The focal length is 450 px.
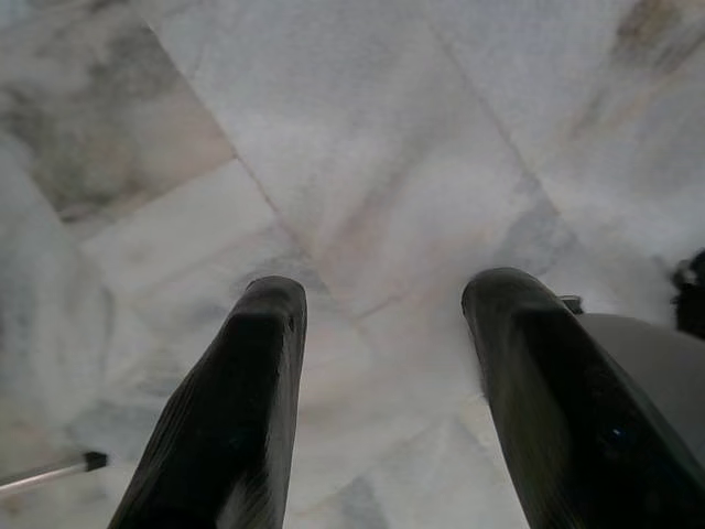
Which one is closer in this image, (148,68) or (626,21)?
(626,21)

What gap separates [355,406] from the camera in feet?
2.171

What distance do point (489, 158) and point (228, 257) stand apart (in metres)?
0.401

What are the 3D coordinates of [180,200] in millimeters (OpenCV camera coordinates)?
(-268, -97, 675)

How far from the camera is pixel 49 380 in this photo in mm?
801

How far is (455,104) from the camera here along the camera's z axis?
60.2 cm

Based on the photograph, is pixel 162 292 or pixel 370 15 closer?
pixel 370 15

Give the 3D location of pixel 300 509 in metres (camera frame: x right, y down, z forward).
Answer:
(-0.090, 0.388, 0.703)

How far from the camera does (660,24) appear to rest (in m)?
0.559

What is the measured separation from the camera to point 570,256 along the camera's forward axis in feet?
1.975

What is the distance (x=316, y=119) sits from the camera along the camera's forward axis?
628mm

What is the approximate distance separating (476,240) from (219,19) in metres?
0.483

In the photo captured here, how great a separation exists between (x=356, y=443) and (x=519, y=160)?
469mm

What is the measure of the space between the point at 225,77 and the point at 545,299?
26.15 inches

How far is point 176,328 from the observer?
70.3cm

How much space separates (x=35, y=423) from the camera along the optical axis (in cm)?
82.4

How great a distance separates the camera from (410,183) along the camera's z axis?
2.027 feet

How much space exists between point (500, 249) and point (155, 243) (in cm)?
51.6

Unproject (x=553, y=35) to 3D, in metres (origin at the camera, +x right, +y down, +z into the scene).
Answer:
(0.256, -0.297, 0.577)

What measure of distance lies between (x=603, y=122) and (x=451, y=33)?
231 millimetres

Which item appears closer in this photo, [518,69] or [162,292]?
[518,69]
